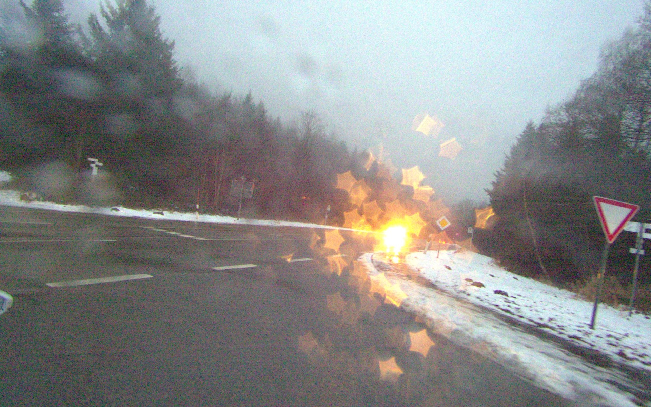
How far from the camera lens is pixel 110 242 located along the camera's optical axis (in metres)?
8.75

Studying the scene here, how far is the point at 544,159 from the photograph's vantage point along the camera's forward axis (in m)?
24.7

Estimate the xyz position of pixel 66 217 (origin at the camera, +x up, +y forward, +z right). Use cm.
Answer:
(-18, 1332, -1036)

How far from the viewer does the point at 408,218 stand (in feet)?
60.9

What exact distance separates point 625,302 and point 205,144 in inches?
1229

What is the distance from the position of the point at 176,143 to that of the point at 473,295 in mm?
34279

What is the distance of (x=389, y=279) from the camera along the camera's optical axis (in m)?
9.01

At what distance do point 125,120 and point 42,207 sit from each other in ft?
60.9

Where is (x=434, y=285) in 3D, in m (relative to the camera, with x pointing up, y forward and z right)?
(-1.89, 9.10, 2.93)

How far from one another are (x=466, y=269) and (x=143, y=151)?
92.1 feet

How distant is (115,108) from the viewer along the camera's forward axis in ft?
97.2

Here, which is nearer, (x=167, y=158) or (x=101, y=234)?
(x=101, y=234)

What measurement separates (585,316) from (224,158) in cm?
3080

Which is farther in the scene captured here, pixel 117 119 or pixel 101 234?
pixel 117 119

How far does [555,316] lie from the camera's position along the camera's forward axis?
6.85 m

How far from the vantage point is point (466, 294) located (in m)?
8.01

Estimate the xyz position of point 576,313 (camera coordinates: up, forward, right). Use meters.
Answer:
(-2.49, 8.60, 6.41)

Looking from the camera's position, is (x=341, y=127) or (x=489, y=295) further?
(x=489, y=295)

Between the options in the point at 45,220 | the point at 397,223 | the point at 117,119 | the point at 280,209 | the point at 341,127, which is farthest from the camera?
the point at 280,209

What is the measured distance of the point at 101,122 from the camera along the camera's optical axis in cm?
3006

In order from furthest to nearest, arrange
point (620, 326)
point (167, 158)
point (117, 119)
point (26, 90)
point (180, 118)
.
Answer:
point (180, 118), point (167, 158), point (117, 119), point (26, 90), point (620, 326)

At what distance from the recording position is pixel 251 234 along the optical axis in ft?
54.8

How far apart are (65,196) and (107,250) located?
16044 mm
